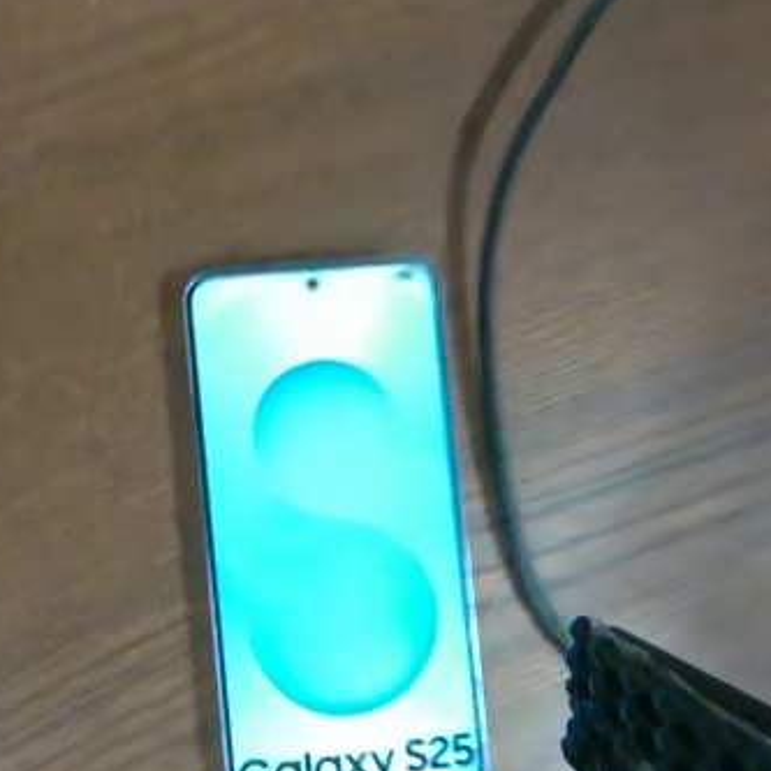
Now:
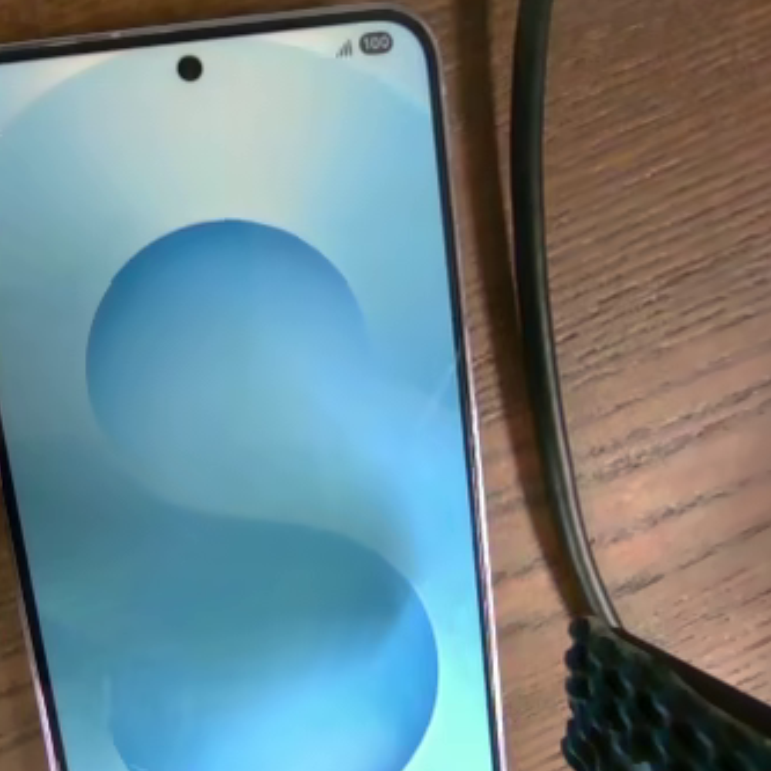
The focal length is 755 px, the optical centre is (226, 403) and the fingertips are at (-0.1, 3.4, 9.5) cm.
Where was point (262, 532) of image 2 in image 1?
[340, 526]
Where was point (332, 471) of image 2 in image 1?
[378, 494]
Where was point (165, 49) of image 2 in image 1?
[301, 274]
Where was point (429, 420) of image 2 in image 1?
[432, 470]
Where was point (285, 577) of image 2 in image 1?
[352, 553]
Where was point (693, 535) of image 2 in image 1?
[595, 554]
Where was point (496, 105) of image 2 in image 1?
[470, 305]
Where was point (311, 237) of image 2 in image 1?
[368, 370]
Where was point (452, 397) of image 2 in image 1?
[443, 459]
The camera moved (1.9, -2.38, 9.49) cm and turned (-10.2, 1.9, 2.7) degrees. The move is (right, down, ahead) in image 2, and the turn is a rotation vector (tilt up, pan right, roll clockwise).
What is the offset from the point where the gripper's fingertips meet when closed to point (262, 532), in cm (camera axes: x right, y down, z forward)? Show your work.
Same point in image 1: (340, 526)
Lens distortion: small
Without the rotation = (340, 526) rotated by (10.2, -1.9, -2.7) degrees = (316, 386)
Parallax in y = 386 - 532 = -146 px
Pixels from centre = 386 - 403 = -17 px
Depth = (focal length * move down - pixels from centre * move ahead) / parallax = (755 * (-2.38) - (-17) * 9.49) / (-146) = (-1796.9 - (-161.33)) / (-146) = -1635.57 / (-146) = 11.2 cm
Right of the camera = (x - centre x) * depth / focal length = (262 - 226) * 11.2 / 755 = 0.5 cm
Down from the camera = (y - centre y) * depth / focal length = (532 - 403) * 11.2 / 755 = 1.9 cm
From the fingertips = (right, down, depth) - fingertips = (0.5, 1.9, 11.2) - (-0.1, 3.4, 9.5) = (0.6, -1.5, 1.7) cm
Would closing now pinch that exact spot? no
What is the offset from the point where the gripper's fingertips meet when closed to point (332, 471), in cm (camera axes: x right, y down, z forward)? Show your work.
Same point in image 1: (378, 494)
Lens distortion: small
Without the rotation = (378, 494) rotated by (10.2, -1.9, -2.7) degrees = (352, 352)
Parallax in y = 352 - 471 = -119 px
Pixels from centre = 352 - 403 = -51 px
Depth = (focal length * move down - pixels from centre * move ahead) / parallax = (755 * (-2.38) - (-51) * 9.49) / (-119) = (-1796.9 - (-483.99)) / (-119) = -1312.91 / (-119) = 11.0 cm
Right of the camera = (x - centre x) * depth / focal length = (332 - 226) * 11.0 / 755 = 1.5 cm
Down from the camera = (y - centre y) * depth / focal length = (471 - 403) * 11.0 / 755 = 1.0 cm
From the fingertips = (right, down, depth) - fingertips = (1.5, 1.0, 11.0) - (-0.1, 3.4, 9.5) = (1.6, -2.4, 1.5) cm
Would closing now pinch that exact spot? no
